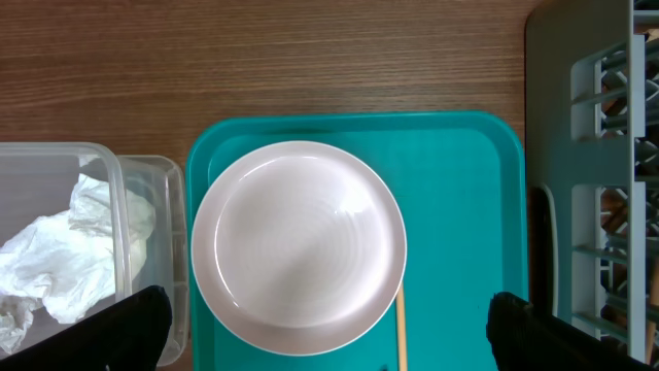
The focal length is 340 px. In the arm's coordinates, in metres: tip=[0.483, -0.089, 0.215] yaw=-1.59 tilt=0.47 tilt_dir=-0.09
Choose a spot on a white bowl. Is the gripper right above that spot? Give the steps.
White bowl: at (301, 243)
Where the gripper would land: (321, 226)
Error right in the picture ≈ -0.019 m
Error up in the picture ≈ -0.016 m
Picture right, in the arm's axes = (cos(yaw), sin(yaw)) = (cos(-1.59), sin(-1.59)) = (-0.019, -1.000)
Picture up, in the arm's axes = (-sin(yaw), cos(yaw)) = (1.000, -0.019)
Move = error right * picture right + error up * picture up = -0.019 * (-0.019, -1.000) + (-0.016) * (1.000, -0.019) = (-0.016, 0.019) m
Target = tip + move = (0.483, -0.089) + (-0.016, 0.019) = (0.467, -0.070) m
Length of the move = sqrt((-0.016)^2 + 0.019^2) = 0.025 m
Lined up (within 0.02 m)? 0.025 >= 0.02, so no
